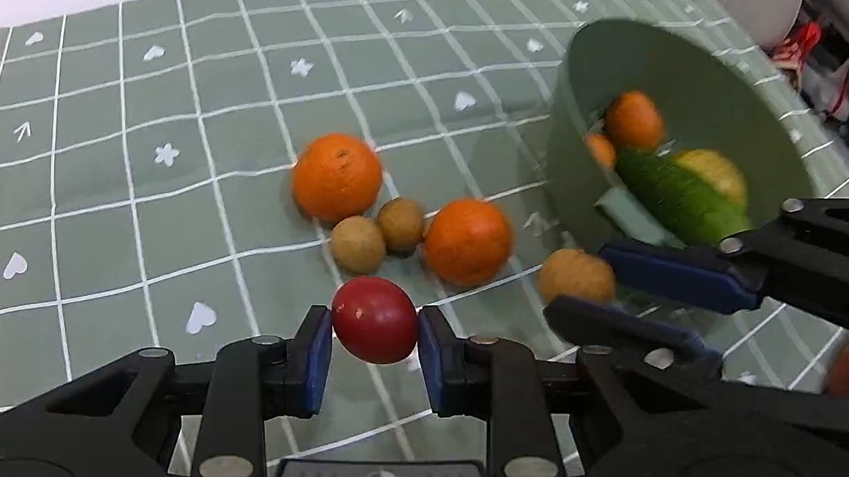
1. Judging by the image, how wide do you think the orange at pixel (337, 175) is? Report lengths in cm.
About 4.3 cm.
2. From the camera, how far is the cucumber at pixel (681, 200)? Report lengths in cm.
I'd say 21.5 cm.
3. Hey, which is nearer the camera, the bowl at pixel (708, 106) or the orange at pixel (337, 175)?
The closer one is the orange.
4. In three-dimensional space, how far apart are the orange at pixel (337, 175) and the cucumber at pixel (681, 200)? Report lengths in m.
I'd say 0.166 m.
